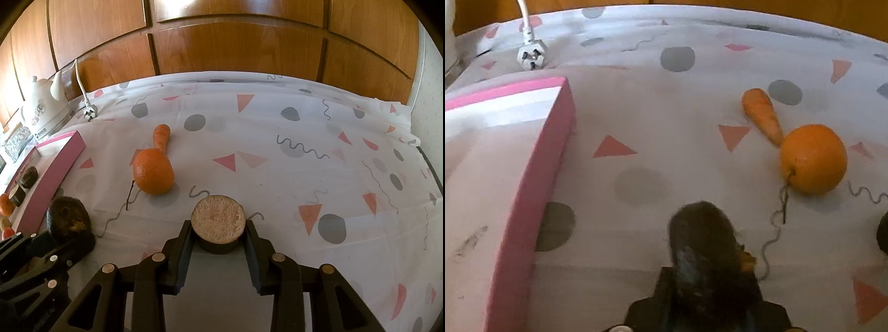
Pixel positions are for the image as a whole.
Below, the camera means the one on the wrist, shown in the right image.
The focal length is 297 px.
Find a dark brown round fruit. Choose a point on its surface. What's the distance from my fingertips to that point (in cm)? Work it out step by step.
Where the fingertips would meet: at (705, 277), depth ≈ 13.1 cm
Dark brown round fruit: at (707, 250), depth ≈ 9.4 cm
Ahead = object depth − fingertip depth = 9.4 − 13.1 = -3.7 cm
Right of the fingertips ≈ 0.1 cm
Down from the fingertips ≈ -1.9 cm
Distance = √(ahead² + right² + down²) = √((-3.7)² + 0.1² + (-1.9)²) = 4.2 cm
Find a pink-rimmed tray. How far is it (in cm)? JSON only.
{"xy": [526, 202], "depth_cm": 11.3}
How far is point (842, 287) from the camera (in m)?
0.130
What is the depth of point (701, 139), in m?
0.191
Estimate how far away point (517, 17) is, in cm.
30.6
